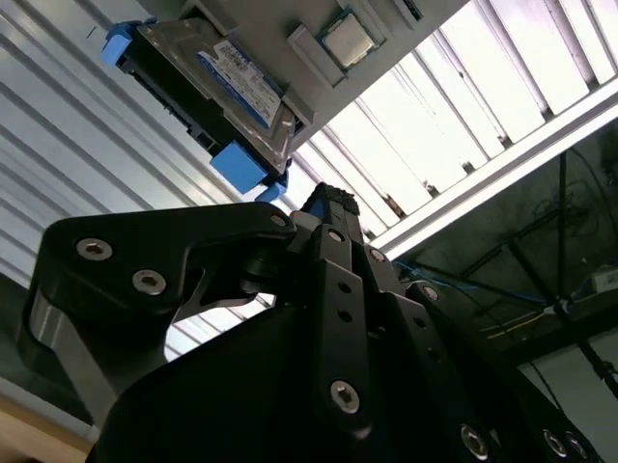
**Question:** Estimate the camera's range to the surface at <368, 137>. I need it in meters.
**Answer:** It's 0.362 meters away.

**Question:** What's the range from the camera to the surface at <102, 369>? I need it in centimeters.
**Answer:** The surface at <102, 369> sits about 6.5 centimeters away.

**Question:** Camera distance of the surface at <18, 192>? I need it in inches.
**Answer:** About 16.2 inches from the camera.

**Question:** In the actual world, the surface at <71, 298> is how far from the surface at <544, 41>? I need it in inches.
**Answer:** ~15.0 inches

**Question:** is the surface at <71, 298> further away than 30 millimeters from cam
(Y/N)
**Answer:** Y

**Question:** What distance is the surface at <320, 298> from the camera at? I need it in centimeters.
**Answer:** Somewhere near 8.5 centimeters.

